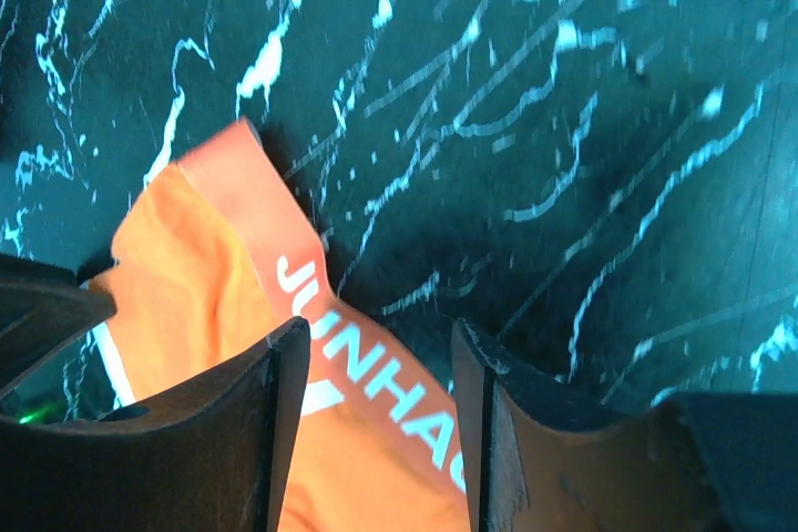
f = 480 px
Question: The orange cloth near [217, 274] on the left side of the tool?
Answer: Yes.

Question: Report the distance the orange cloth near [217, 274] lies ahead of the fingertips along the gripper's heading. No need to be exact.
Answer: 4cm.

